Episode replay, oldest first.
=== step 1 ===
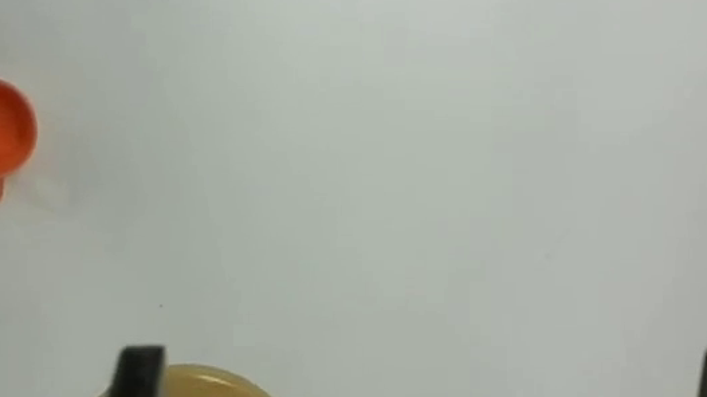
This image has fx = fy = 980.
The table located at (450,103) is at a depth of 62.8 cm.
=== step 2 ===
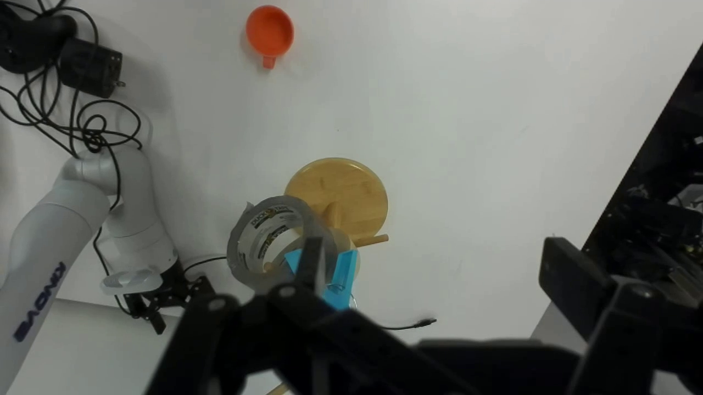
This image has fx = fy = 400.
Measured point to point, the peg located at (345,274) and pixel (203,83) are 35.1 cm apart.
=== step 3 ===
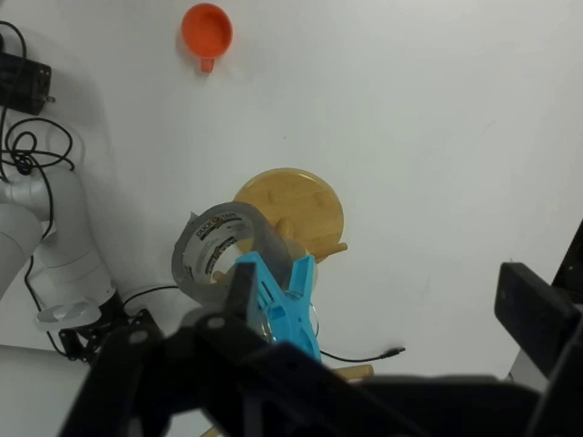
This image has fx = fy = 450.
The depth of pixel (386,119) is 57.7 cm.
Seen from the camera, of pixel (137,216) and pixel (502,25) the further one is pixel (137,216).
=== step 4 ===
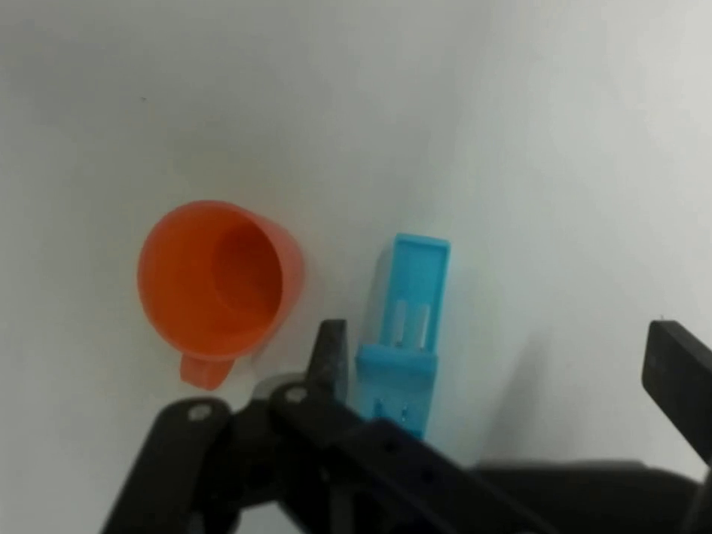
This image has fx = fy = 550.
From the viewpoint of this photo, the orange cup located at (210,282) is 23.9 cm away.
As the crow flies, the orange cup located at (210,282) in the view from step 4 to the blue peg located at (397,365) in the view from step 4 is 9.3 cm.
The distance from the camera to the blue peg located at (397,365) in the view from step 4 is 19.5 cm.
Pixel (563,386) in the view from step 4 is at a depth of 21.9 cm.
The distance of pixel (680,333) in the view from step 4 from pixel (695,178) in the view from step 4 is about 8.9 cm.
